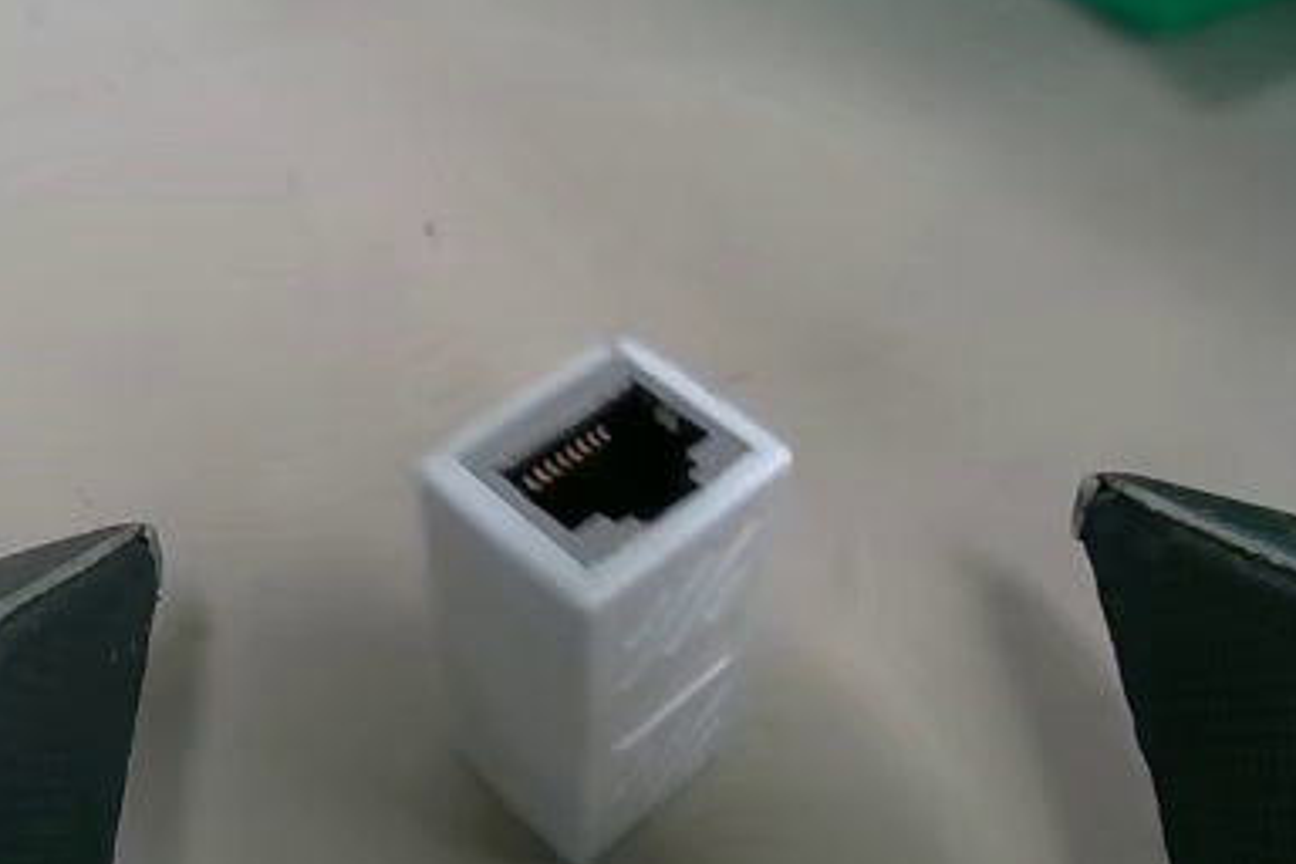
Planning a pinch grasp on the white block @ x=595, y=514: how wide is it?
around 0.03m
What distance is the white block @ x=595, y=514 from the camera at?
around 0.09m
